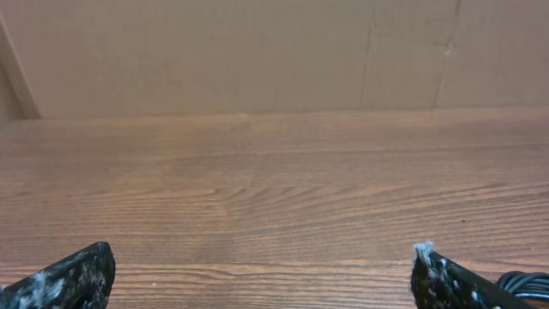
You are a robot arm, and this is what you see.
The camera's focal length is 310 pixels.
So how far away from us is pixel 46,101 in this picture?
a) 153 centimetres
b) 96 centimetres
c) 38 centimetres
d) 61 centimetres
d
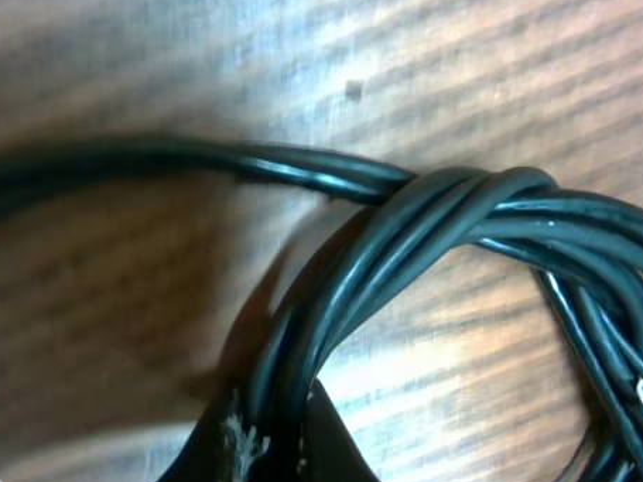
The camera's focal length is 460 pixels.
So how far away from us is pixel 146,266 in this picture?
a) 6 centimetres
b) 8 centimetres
b
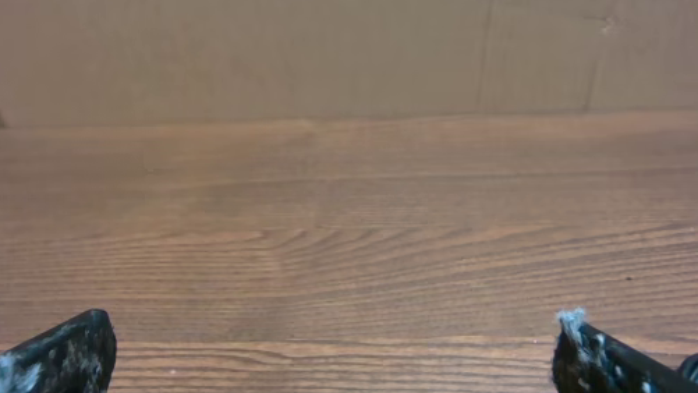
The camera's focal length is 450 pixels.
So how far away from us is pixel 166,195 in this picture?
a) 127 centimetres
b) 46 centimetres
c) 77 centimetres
b
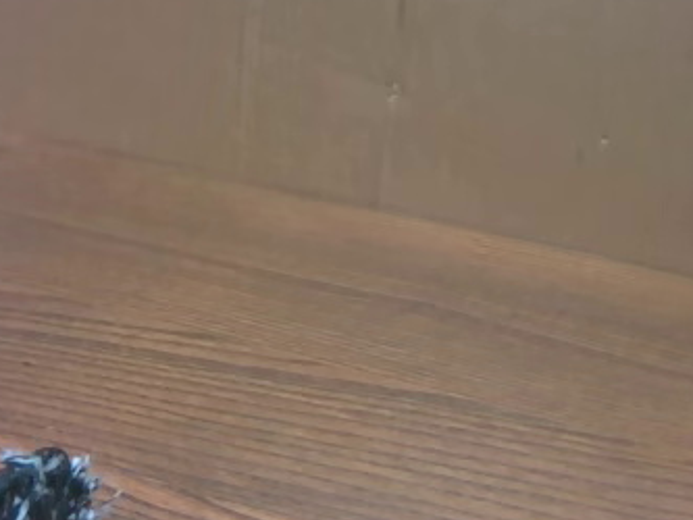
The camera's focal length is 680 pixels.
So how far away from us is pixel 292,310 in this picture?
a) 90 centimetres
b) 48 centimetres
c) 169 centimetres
b
